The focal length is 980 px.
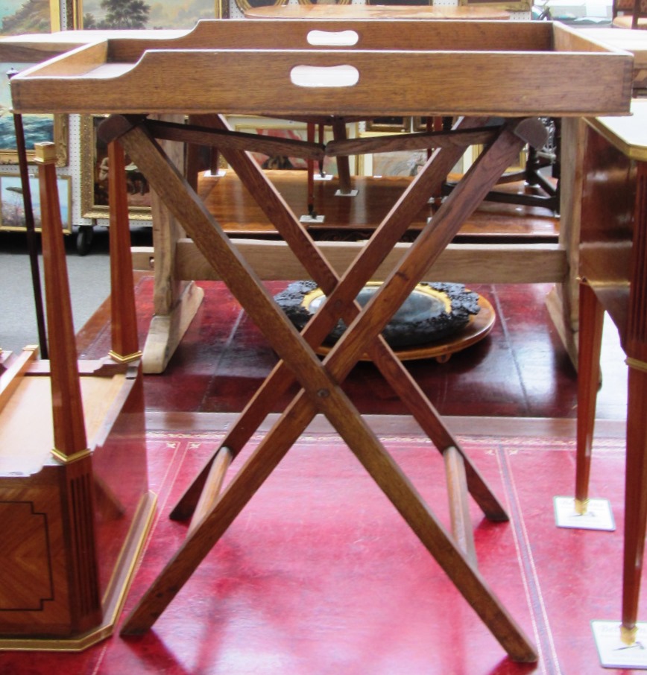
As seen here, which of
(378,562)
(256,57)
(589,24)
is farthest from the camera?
(589,24)

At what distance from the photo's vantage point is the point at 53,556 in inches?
69.4

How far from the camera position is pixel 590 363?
2.09m

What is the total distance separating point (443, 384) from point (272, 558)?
1.14 m

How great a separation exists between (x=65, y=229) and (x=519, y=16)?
8.93 feet

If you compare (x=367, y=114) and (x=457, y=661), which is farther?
(x=457, y=661)

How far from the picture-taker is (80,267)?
5.09 m

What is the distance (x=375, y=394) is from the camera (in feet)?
9.87

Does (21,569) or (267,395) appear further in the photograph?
(267,395)

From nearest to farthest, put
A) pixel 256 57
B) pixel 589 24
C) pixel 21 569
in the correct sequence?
pixel 256 57
pixel 21 569
pixel 589 24

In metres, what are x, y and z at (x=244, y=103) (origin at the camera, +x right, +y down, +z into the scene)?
(-0.12, -0.35, 1.47)

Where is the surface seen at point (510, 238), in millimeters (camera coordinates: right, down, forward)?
(724, -383, 3795)

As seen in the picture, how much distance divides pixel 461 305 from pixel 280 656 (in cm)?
178

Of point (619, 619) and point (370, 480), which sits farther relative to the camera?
point (370, 480)

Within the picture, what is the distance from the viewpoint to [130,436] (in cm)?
211

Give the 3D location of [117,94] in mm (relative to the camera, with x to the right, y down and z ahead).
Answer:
(-311, -366, 1477)

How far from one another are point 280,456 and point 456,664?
50 centimetres

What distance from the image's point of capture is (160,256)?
329 centimetres

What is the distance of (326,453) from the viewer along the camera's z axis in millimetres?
2566

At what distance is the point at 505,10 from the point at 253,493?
4.19 metres

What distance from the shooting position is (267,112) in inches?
59.1

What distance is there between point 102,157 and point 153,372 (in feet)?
8.02

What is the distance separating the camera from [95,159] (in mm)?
5250
